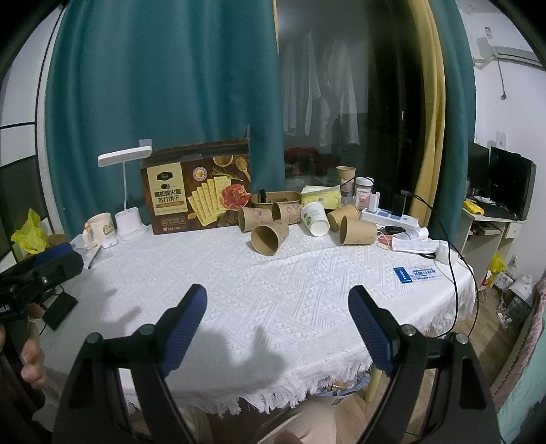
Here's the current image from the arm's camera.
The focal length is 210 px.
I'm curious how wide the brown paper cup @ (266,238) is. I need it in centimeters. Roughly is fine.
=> Probably around 8 centimeters.
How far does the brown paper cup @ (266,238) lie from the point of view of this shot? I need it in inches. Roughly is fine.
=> Roughly 21 inches.
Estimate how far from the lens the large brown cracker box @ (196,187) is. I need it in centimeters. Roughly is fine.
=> Looks like 57 centimeters.
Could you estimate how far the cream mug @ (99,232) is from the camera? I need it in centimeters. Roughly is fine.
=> Close to 51 centimeters.
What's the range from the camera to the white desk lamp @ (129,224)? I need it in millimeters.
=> Roughly 583 millimeters.
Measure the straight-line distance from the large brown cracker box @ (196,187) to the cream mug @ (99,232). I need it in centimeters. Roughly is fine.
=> Close to 38 centimeters.
